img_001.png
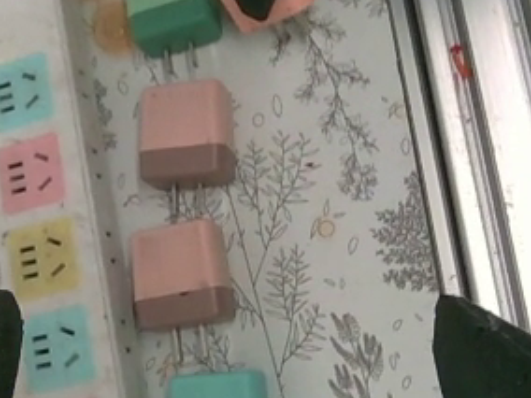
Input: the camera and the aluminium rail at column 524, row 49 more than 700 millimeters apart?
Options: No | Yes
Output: No
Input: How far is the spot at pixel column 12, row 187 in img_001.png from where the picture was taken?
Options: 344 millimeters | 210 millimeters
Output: 344 millimeters
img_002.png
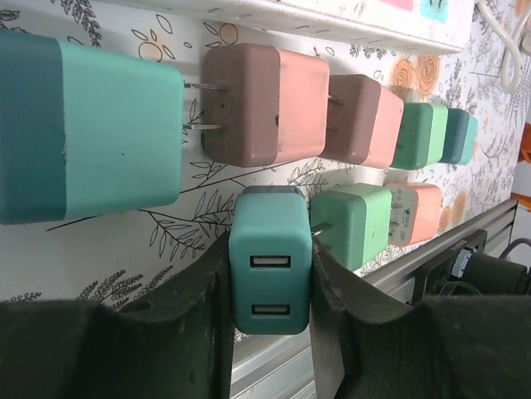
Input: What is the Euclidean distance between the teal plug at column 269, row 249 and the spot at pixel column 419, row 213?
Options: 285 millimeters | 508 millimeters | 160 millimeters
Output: 160 millimeters
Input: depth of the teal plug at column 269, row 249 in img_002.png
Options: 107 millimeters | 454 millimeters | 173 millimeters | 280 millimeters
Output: 107 millimeters
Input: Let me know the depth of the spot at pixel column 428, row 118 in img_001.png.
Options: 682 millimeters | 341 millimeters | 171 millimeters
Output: 341 millimeters
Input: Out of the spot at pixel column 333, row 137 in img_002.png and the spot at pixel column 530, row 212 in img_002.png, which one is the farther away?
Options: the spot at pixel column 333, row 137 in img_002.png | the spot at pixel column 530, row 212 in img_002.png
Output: the spot at pixel column 530, row 212 in img_002.png
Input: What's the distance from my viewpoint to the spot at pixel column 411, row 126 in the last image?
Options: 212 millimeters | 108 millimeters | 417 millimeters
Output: 212 millimeters
